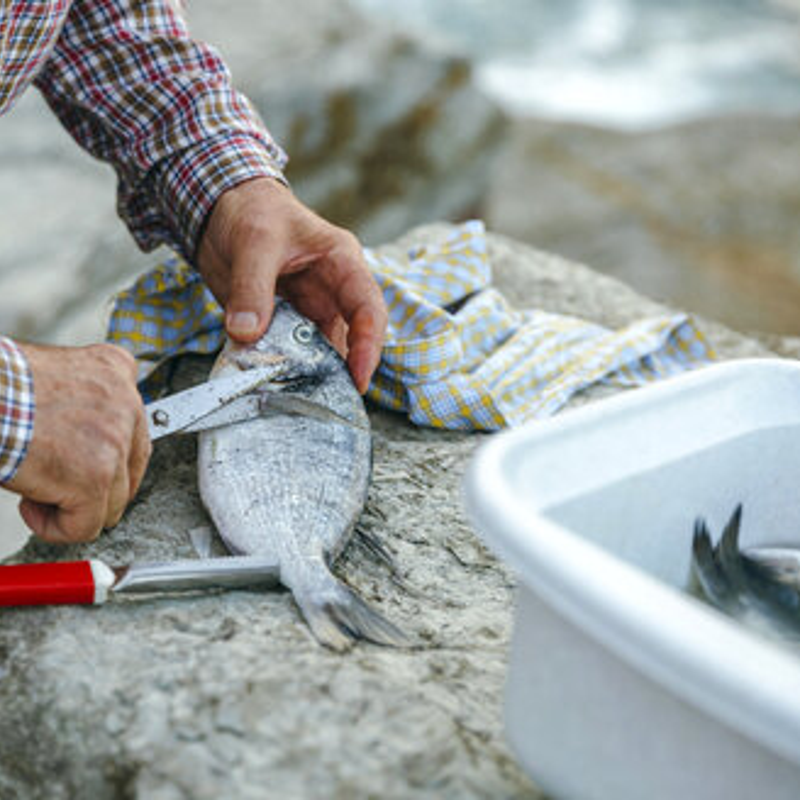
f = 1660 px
Identify whichever of the checkered cloth seen at (435, 340) and the knife lies farther from the camera.
That's the checkered cloth.
distance from the knife seen at (84, 581) to the checkered cloth seen at (435, 340) (mm)?
Looks like 355 mm.
